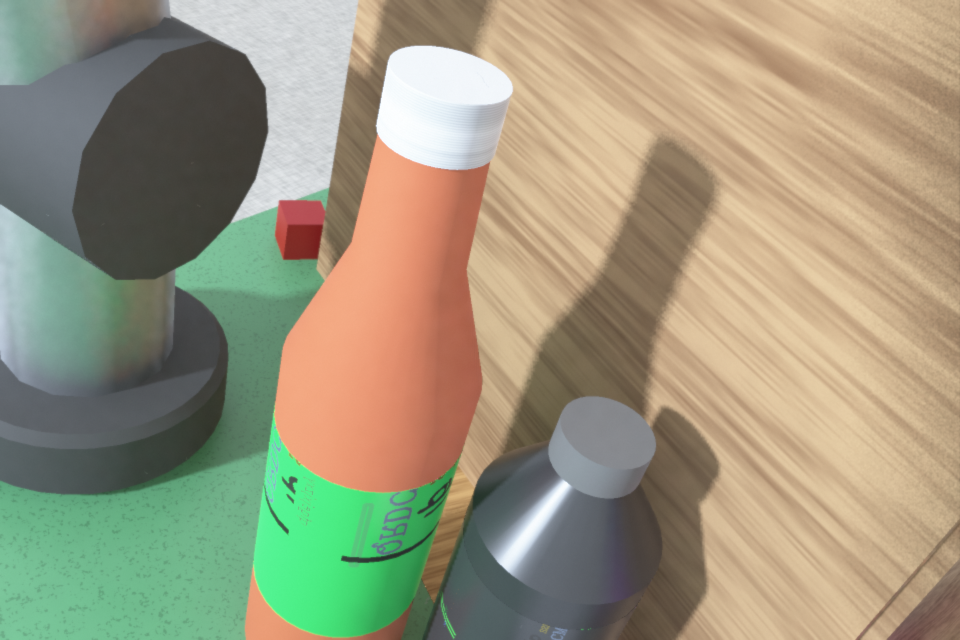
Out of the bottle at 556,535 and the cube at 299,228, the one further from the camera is the cube.
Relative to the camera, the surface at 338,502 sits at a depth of 0.266 m.
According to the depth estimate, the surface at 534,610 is 0.280 m from the camera.
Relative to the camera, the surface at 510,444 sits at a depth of 0.396 m.
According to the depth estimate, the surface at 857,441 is 0.253 m from the camera.
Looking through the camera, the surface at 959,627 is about 0.350 m away.
